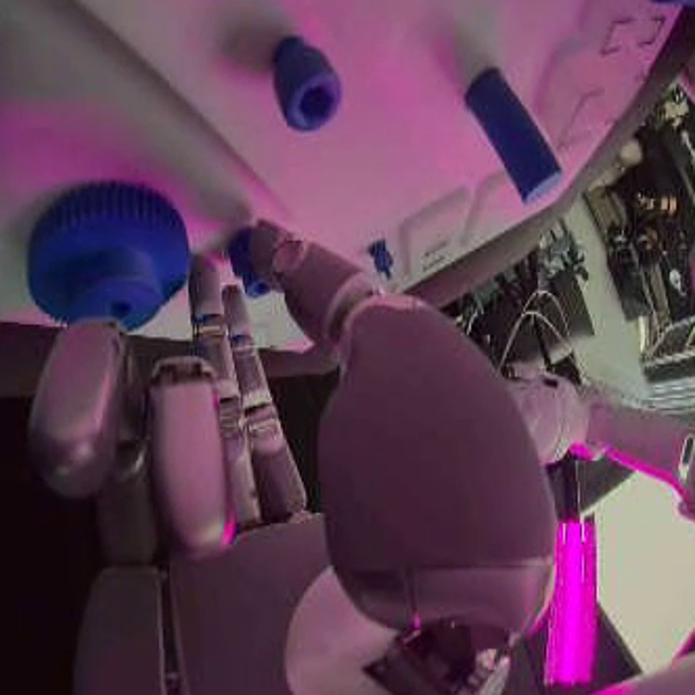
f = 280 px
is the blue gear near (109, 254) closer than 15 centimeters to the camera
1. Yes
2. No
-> 1
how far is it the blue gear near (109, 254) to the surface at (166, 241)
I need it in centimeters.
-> 2.0 centimeters
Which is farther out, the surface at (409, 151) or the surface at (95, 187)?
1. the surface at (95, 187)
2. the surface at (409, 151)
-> 2
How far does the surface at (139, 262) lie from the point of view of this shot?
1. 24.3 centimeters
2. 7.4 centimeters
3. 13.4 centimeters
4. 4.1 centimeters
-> 2
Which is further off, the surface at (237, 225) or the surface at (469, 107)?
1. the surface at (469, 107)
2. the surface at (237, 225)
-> 2
